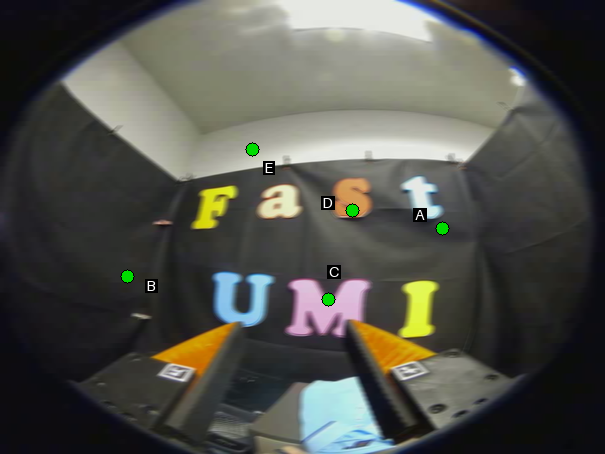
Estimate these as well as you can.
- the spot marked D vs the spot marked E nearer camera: the spot marked D
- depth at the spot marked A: 87.4 cm
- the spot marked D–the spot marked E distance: 145.1 cm
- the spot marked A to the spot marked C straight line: 69.1 cm
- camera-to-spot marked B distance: 81.7 cm
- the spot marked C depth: 83.1 cm
